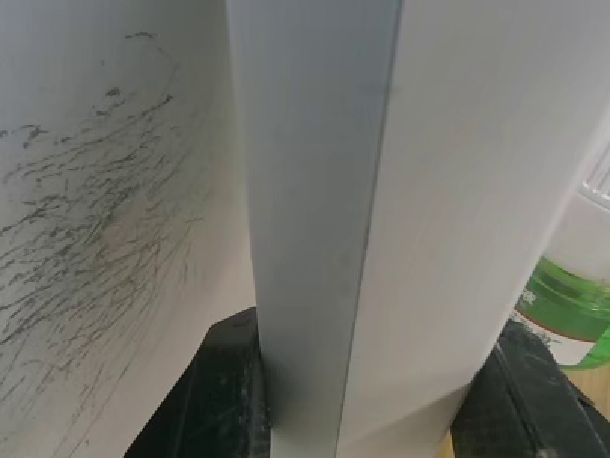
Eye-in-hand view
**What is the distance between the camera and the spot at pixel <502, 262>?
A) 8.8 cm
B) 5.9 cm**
B) 5.9 cm

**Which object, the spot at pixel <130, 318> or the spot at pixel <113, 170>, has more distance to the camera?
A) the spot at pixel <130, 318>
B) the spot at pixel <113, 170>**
A) the spot at pixel <130, 318>

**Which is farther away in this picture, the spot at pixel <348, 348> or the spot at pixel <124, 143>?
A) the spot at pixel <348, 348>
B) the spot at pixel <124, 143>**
B) the spot at pixel <124, 143>

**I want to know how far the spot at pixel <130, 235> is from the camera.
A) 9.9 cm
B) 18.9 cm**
A) 9.9 cm

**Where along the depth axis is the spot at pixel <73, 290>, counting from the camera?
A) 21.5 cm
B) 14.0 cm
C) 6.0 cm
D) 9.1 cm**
D) 9.1 cm

